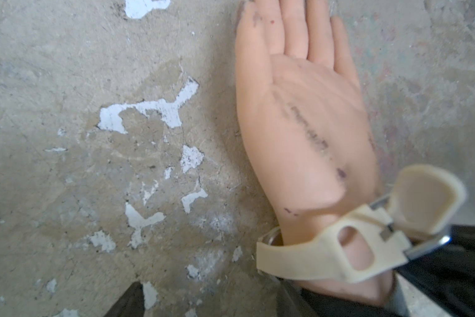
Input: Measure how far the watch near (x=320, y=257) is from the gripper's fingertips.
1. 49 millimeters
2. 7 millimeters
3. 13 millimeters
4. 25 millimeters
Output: 1
